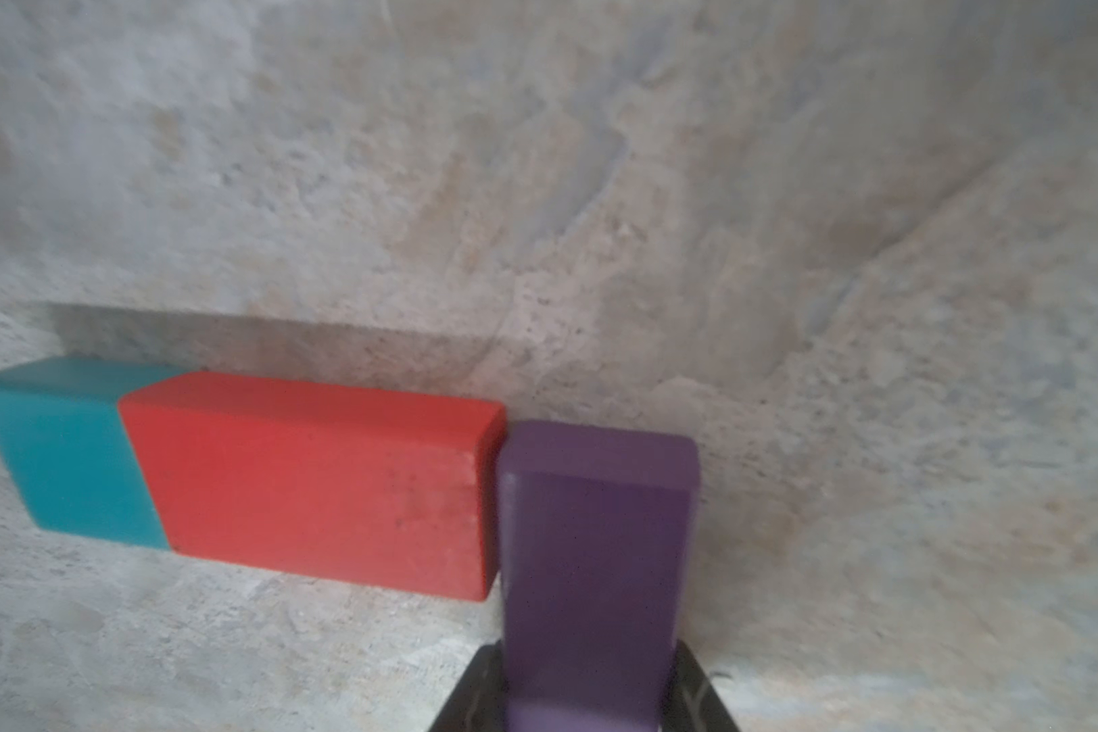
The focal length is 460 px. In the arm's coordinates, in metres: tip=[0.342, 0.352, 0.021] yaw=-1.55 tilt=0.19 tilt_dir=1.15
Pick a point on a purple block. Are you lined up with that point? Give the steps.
Purple block: pixel (570, 689)
Where the gripper would land: (585, 657)
Offset right in the picture ≈ -0.001 m
Offset up in the picture ≈ 0.006 m (measured in the arm's xy plane; from this camera angle, the point appears below the landing spot)
Picture right, in the arm's axes = (cos(yaw), sin(yaw)) = (cos(-1.55), sin(-1.55)) = (0.021, -1.000)
Picture up, in the arm's axes = (-sin(yaw), cos(yaw)) = (1.000, 0.021)
Move = offset right × picture right + offset up × picture up = -0.001 × (0.021, -1.000) + 0.006 × (1.000, 0.021) = (0.006, 0.001) m
New position = tip + move = (0.342, 0.352) + (0.006, 0.001) = (0.348, 0.353) m
Length of the move = √(0.006² + 0.001²) = 0.006 m
Lined up (within 0.02 m)? 0.006 < 0.02, so yes
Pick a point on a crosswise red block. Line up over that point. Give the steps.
Crosswise red block: pixel (318, 480)
Where the gripper would land: (585, 657)
Offset right in the picture ≈ -0.041 m
Offset up in the picture ≈ 0.044 m
Picture right, in the arm's axes = (cos(yaw), sin(yaw)) = (cos(-1.55), sin(-1.55)) = (0.021, -1.000)
Picture up, in the arm's axes = (-sin(yaw), cos(yaw)) = (1.000, 0.021)
Move = offset right × picture right + offset up × picture up = -0.041 × (0.021, -1.000) + 0.044 × (1.000, 0.021) = (0.043, 0.042) m
New position = tip + move = (0.342, 0.352) + (0.043, 0.042) = (0.385, 0.394) m
Length of the move = √(0.043² + 0.042²) = 0.060 m
Lined up before moving (within 0.02 m)? 0.060 ≥ 0.02, so no
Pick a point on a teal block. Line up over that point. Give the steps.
Teal block: pixel (47, 404)
Where the gripper would land: (585, 657)
Offset right in the picture ≈ -0.088 m
Offset up in the picture ≈ 0.053 m
Picture right, in the arm's axes = (cos(yaw), sin(yaw)) = (cos(-1.55), sin(-1.55)) = (0.021, -1.000)
Picture up, in the arm's axes = (-sin(yaw), cos(yaw)) = (1.000, 0.021)
Move = offset right × picture right + offset up × picture up = -0.088 × (0.021, -1.000) + 0.053 × (1.000, 0.021) = (0.051, 0.089) m
New position = tip + move = (0.342, 0.352) + (0.051, 0.089) = (0.393, 0.441) m
Length of the move = √(0.051² + 0.089²) = 0.103 m
Lined up before moving (within 0.02 m)? 0.103 ≥ 0.02, so no
